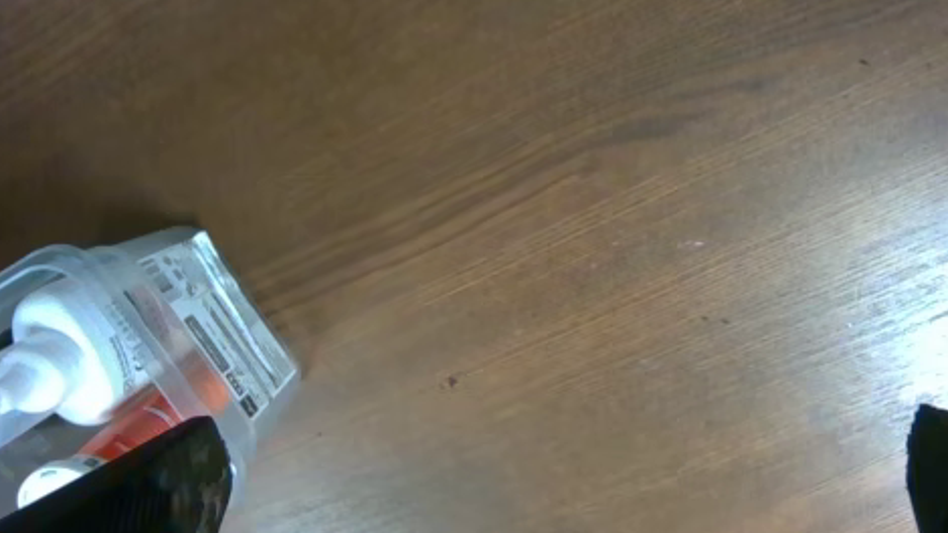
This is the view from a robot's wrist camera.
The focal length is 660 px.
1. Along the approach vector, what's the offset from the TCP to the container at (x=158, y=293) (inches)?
6.9 inches
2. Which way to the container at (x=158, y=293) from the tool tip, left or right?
left
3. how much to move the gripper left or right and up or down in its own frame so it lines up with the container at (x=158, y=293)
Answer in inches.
left 6.8 inches / down 3.2 inches
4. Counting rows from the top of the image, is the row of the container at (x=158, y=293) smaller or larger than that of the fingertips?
smaller
